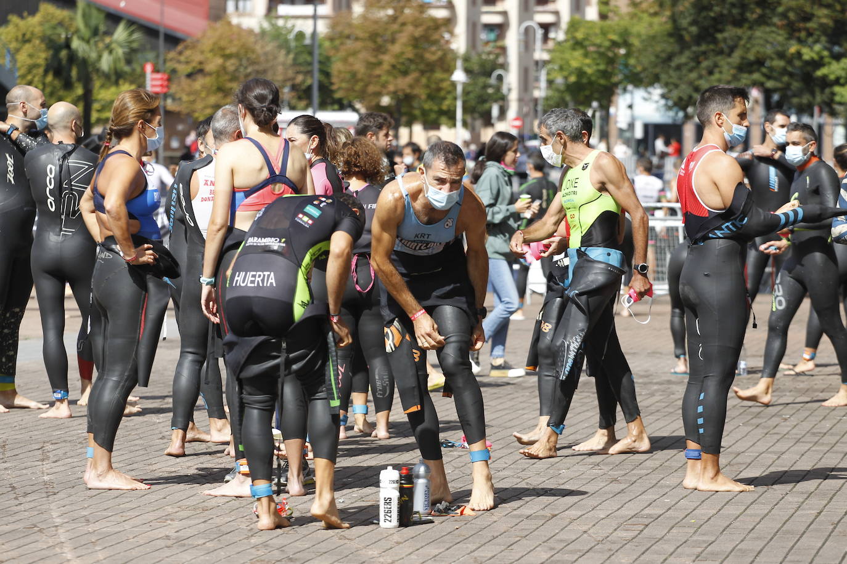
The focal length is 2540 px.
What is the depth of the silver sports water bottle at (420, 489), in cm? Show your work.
Edges: (421, 461), (422, 516)
Real span ≈ 26.4 cm
Apparent span = √((422 - 421)² + (516 - 461)²) = 55 px
Distance from the camera = focal length × real span / apparent span = 2540 × 26.4 / 55 = 1219.2 cm
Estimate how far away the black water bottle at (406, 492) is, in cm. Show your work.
Edges: (406, 466), (405, 527)
Real span ≈ 28.9 cm
Apparent span = √((406 - 405)² + (527 - 466)²) = 61 px
Distance from the camera = focal length × real span / apparent span = 2540 × 28.9 / 61 = 1203.4 cm
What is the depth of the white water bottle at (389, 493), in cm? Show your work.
Edges: (389, 466), (389, 528)
Real span ≈ 29.0 cm
Apparent span = 528 - 466 = 62 px
Distance from the camera = focal length × real span / apparent span = 2540 × 29.0 / 62 = 1188.1 cm
